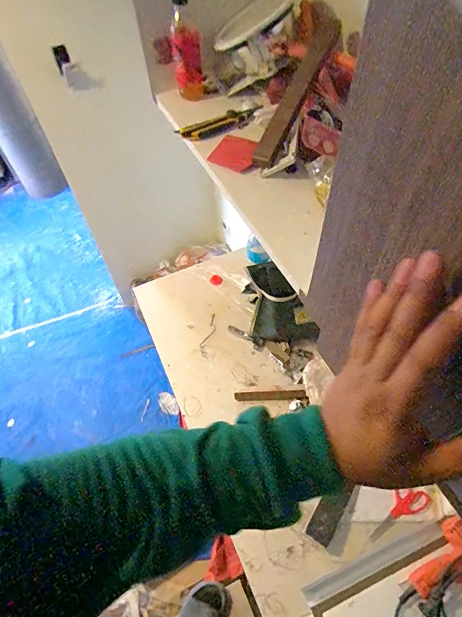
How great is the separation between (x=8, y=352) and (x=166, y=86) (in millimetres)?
2071

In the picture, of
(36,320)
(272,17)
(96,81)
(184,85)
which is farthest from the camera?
(36,320)

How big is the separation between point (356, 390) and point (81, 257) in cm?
265.9

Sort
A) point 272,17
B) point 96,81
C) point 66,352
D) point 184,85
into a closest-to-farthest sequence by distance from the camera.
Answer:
1. point 272,17
2. point 184,85
3. point 96,81
4. point 66,352

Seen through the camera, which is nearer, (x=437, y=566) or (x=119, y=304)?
(x=437, y=566)

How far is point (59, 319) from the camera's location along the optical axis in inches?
94.51

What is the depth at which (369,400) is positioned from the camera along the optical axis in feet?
0.788

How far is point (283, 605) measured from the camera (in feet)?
2.516

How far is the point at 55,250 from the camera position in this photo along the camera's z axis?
2.625 metres

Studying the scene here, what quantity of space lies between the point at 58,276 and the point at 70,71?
157.1 cm

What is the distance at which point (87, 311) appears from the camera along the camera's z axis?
238.6cm

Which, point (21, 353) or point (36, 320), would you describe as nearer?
point (21, 353)

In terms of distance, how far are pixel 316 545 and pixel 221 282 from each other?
805 mm

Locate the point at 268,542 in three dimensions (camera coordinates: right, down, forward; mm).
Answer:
(86, 544, 840)

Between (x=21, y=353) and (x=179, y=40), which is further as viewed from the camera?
(x=21, y=353)

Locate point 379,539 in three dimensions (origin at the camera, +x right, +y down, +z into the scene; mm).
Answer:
(335, 520, 816)

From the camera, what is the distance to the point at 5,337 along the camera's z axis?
235.0cm

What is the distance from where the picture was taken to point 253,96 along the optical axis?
0.796m

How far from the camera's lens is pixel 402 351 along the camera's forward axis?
22.4 centimetres

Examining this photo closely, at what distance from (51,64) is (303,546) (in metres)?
1.580

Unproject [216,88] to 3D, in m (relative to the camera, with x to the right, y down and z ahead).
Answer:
(-0.032, -0.503, 0.827)

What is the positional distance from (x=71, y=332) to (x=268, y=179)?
80.18 inches

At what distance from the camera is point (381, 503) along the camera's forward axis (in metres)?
0.869
